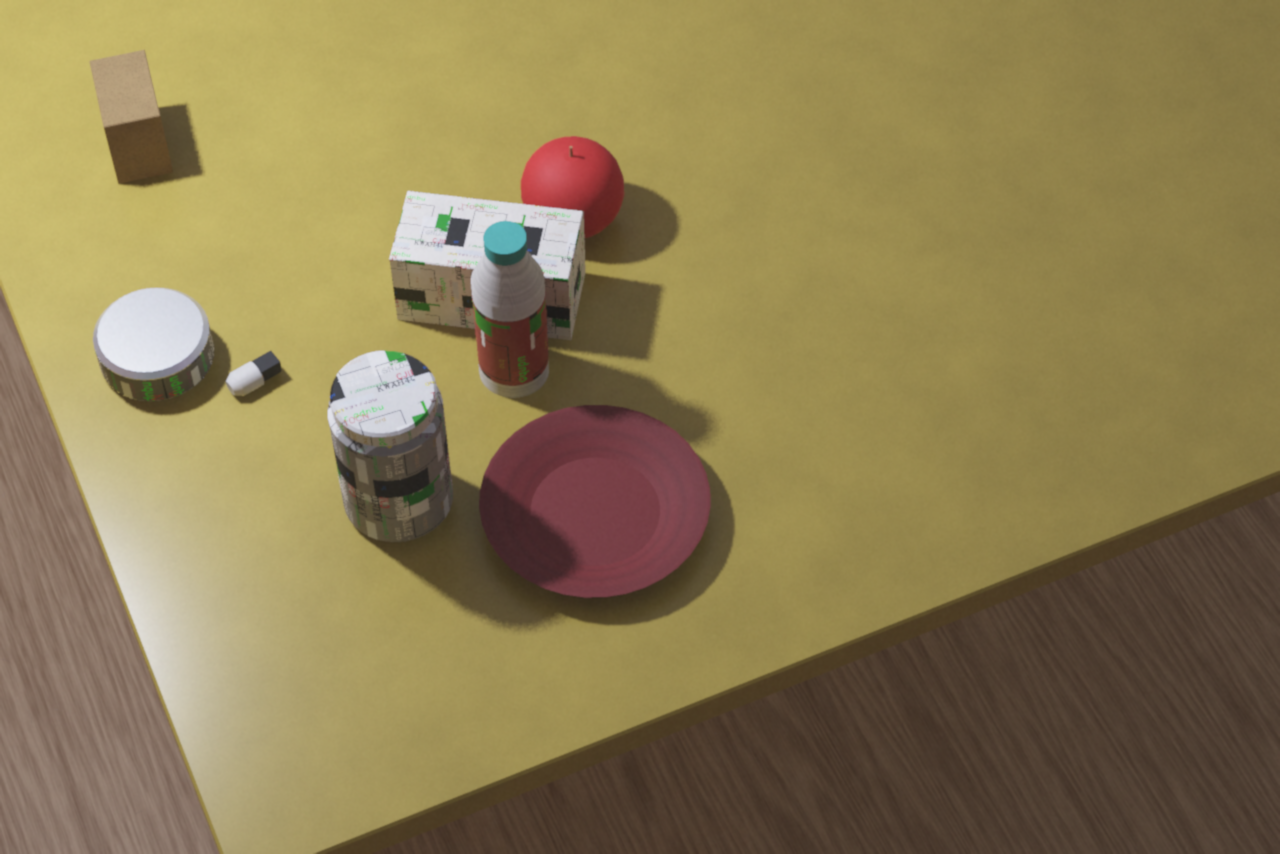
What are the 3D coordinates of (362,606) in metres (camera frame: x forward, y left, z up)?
(1.788, 0.193, -0.125)

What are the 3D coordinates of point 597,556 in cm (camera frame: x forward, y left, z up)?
(180.6, 3.0, -9.1)

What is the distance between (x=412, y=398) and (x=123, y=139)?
0.401m

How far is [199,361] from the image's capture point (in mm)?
1881

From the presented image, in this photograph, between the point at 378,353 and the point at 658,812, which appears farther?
the point at 658,812

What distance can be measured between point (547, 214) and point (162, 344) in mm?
298

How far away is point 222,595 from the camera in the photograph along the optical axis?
1.793 m

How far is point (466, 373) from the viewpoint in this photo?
6.248 ft

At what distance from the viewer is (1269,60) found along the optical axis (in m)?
2.085

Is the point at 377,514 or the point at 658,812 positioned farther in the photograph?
the point at 658,812

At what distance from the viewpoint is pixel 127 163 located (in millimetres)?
1996

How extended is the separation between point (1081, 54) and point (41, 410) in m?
1.214

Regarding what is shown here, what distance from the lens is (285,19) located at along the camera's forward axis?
211.5 cm

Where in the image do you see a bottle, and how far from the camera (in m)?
(510, 313), 1.809 m

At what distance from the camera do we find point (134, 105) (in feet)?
6.464

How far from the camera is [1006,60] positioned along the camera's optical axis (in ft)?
6.843

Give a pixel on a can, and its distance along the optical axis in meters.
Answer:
(153,344), 1.877 meters

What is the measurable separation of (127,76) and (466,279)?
33.3 cm

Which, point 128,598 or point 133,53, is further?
point 133,53
